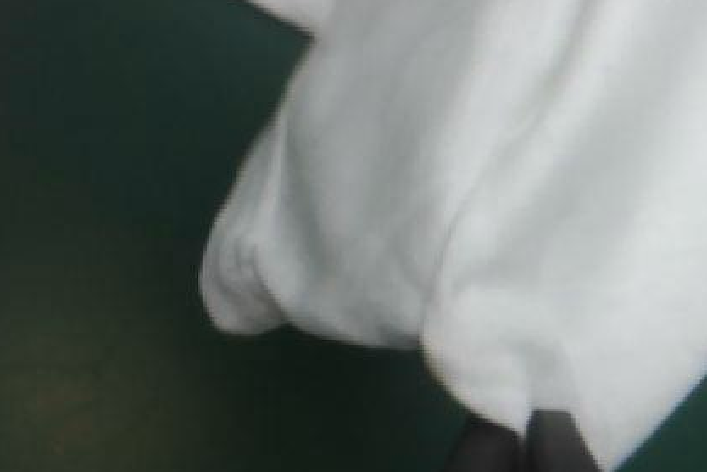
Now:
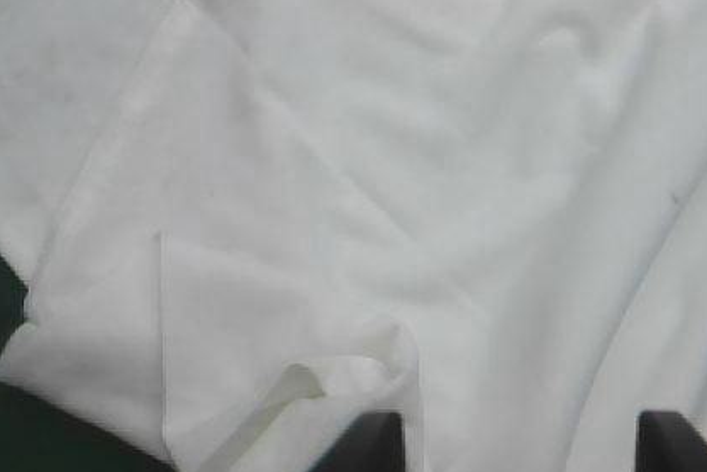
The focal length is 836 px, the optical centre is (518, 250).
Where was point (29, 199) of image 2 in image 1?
out of view
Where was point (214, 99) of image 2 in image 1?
out of view
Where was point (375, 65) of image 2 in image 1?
out of view
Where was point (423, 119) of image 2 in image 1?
out of view
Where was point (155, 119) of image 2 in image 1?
out of view
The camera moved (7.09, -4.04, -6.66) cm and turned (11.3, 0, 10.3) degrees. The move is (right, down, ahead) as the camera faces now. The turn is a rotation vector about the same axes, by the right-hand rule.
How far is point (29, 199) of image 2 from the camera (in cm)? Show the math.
Same point in image 1: out of view, so can't triangulate
Depth ≈ 28.8 cm
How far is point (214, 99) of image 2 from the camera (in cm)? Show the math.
Same point in image 1: out of view, so can't triangulate
Depth ≈ 30.1 cm
